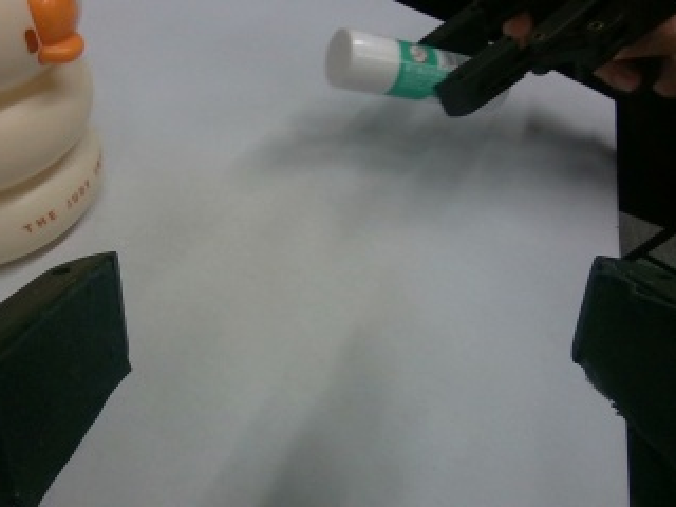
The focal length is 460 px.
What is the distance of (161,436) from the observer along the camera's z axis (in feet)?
0.462

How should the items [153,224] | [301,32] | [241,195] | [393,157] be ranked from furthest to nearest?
[301,32] → [393,157] → [241,195] → [153,224]

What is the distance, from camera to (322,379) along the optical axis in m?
0.170

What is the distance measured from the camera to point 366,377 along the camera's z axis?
0.176m

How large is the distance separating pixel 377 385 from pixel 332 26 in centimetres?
31.2

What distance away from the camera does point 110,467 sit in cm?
13.1

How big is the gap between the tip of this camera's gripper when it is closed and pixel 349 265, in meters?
0.097

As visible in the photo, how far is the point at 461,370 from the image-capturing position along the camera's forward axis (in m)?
0.191

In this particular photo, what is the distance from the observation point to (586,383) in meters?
0.206

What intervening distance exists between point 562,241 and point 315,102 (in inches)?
6.69

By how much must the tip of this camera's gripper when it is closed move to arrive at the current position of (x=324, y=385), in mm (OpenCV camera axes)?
(-7, 41, 55)

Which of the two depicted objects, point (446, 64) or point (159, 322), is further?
point (446, 64)

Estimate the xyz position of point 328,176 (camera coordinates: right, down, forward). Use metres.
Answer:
(-0.006, -0.042, 0.249)

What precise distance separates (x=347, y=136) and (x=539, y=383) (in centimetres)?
16.9

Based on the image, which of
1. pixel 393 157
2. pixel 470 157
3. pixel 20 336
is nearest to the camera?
pixel 20 336

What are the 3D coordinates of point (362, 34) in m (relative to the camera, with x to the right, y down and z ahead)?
(0.010, -0.097, 0.203)

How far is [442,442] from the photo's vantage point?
168 millimetres

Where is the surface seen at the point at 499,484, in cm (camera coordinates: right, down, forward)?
(5.6, 8.1, 16.4)

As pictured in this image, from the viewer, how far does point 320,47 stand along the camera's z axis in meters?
0.347

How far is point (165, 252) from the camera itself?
7.34 inches

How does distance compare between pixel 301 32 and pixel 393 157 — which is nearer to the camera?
pixel 393 157

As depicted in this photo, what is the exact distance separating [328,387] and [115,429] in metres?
0.073

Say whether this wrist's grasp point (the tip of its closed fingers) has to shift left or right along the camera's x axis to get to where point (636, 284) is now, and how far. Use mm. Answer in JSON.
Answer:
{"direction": "right", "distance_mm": 47}

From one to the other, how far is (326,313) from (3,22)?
14.0 centimetres

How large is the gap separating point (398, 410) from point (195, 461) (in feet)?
0.242

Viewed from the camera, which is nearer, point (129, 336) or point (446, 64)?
point (129, 336)

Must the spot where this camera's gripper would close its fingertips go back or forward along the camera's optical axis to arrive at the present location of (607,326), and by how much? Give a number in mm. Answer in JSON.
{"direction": "back", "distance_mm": 32}
